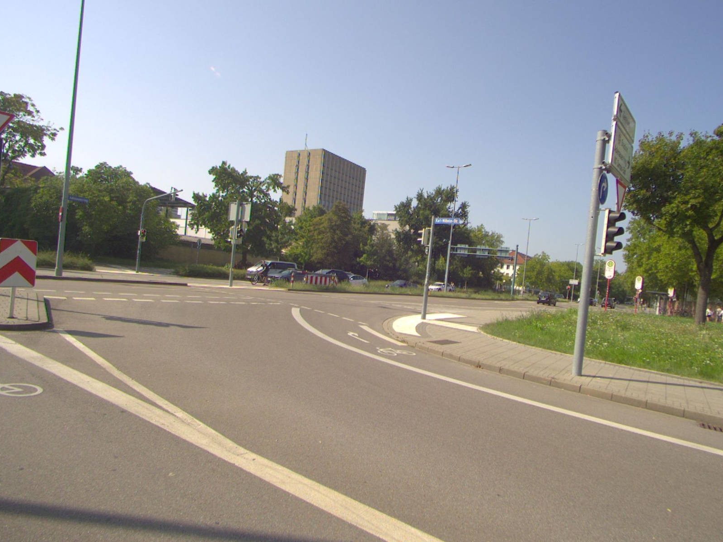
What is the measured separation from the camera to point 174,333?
862 centimetres

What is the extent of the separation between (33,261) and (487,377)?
26.4 feet

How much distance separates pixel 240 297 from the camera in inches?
693

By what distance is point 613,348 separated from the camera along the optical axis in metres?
11.0

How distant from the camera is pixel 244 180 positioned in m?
50.1

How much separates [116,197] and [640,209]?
36.9 meters

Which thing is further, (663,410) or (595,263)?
(595,263)

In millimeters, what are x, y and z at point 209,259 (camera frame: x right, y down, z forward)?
(-19997, -1476, 60200)

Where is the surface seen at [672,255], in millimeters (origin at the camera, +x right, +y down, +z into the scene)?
(34479, -1671, 47908)

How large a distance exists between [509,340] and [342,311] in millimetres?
5989

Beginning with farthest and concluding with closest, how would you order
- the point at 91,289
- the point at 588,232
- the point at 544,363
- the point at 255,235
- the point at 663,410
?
the point at 255,235 → the point at 91,289 → the point at 544,363 → the point at 588,232 → the point at 663,410

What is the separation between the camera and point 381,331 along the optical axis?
12.4 meters

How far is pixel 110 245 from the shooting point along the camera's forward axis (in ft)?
133

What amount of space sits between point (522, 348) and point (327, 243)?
5475cm

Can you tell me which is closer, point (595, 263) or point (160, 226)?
point (595, 263)

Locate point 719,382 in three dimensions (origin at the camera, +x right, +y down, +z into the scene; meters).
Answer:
(7.34, 2.20, 8.75)

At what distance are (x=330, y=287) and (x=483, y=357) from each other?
20148 millimetres

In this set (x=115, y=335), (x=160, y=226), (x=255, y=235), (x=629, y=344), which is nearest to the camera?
(x=115, y=335)

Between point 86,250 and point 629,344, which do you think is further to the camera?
point 86,250

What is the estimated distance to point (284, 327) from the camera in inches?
439

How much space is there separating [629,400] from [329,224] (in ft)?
196

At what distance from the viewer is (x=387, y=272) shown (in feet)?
248

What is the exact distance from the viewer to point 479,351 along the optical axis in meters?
10.3
